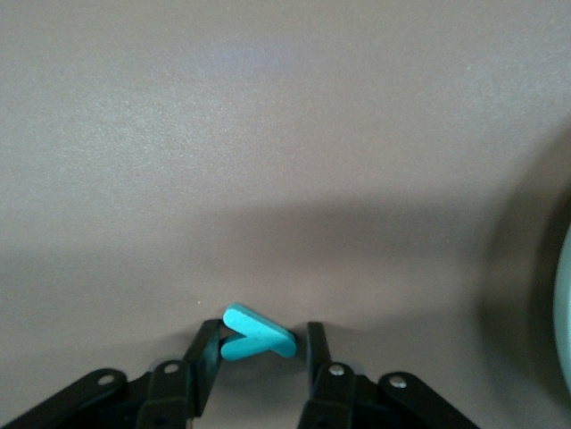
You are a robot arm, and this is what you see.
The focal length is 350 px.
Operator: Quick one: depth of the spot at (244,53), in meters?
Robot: 0.144 m
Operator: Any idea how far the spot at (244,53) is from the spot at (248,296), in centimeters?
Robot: 10.5 cm
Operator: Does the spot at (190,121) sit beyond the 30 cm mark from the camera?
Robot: no
